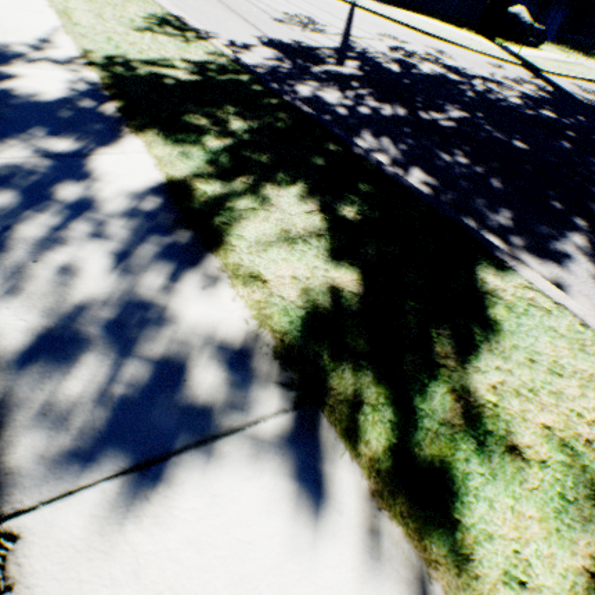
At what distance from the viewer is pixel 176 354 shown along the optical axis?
1.90 meters

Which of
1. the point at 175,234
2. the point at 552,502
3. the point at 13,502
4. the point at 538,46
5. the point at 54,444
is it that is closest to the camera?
the point at 13,502

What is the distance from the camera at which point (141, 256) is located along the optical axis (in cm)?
228

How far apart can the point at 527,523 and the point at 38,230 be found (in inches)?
99.1

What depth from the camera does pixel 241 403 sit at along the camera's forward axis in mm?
1814

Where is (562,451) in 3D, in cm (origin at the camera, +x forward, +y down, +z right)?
(206, 64, 112)

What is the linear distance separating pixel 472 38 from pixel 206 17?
1067 centimetres

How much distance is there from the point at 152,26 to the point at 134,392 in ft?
20.3

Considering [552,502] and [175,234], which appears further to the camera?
[175,234]

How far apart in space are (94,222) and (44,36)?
3723 millimetres

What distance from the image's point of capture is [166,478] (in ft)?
5.04

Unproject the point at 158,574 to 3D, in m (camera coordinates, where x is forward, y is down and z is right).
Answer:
(1.35, 0.77, -0.40)

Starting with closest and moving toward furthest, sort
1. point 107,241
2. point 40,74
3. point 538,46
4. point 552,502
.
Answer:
point 552,502 → point 107,241 → point 40,74 → point 538,46

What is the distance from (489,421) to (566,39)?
3079cm

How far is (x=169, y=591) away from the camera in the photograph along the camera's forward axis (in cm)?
133

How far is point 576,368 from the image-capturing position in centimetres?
250

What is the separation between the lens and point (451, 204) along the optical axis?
157 inches

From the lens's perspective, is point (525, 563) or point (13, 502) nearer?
point (13, 502)

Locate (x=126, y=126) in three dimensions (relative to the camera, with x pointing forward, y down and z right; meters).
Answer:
(3.35, -1.38, -1.38)

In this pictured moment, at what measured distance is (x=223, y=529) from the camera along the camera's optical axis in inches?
58.1

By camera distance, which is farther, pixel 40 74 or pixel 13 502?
pixel 40 74

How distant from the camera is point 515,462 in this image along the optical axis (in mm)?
1950

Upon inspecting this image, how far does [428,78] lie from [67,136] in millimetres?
7065
